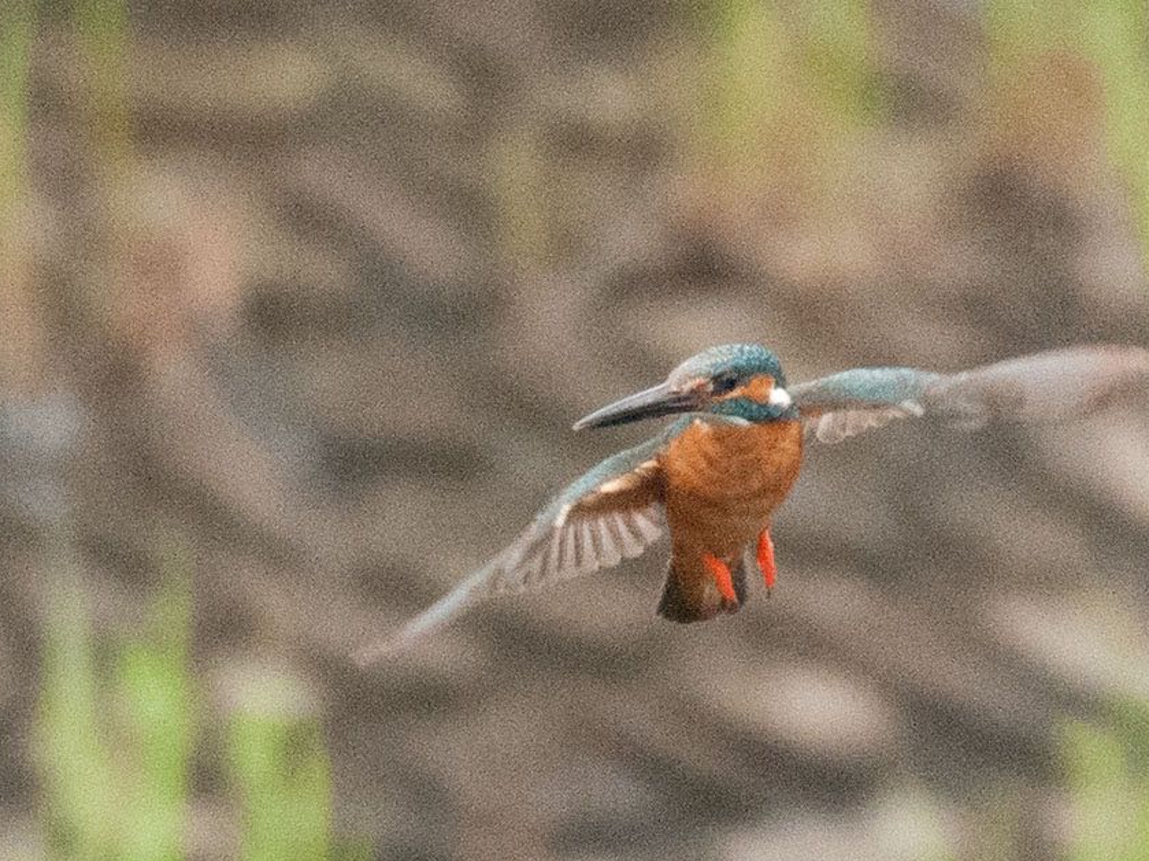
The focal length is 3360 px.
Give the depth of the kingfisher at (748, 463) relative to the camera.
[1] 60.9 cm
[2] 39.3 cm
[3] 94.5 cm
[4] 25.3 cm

3

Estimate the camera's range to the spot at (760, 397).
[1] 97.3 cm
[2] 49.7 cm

1

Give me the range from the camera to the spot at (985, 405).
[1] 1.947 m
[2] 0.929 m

2

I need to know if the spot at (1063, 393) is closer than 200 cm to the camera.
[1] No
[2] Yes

2

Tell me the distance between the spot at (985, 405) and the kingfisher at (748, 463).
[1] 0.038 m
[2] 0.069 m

2

